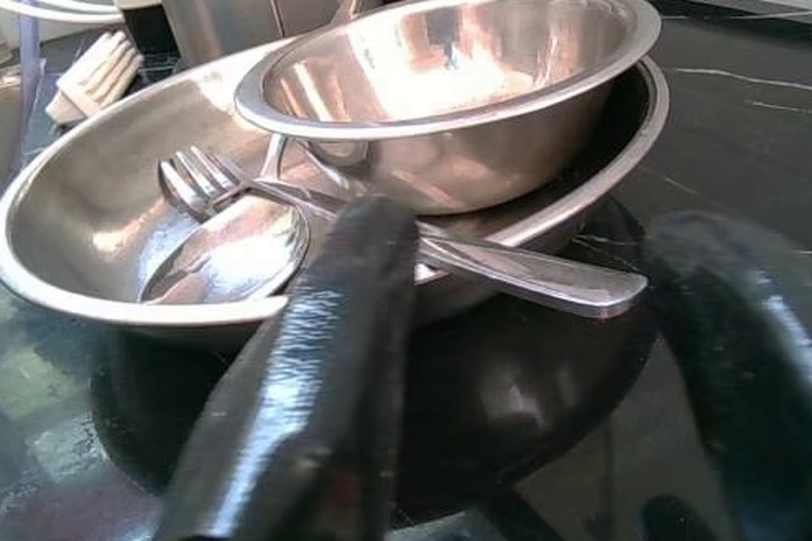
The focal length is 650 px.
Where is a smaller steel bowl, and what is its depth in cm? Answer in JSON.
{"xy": [442, 94], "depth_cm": 22.8}
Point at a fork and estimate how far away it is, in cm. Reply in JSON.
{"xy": [209, 183], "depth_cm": 22.2}
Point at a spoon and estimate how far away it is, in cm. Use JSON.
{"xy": [227, 258], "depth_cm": 18.5}
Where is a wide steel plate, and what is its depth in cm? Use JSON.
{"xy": [46, 224], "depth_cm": 17.9}
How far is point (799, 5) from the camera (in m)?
0.35
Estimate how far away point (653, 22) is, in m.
0.18
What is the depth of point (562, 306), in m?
0.11
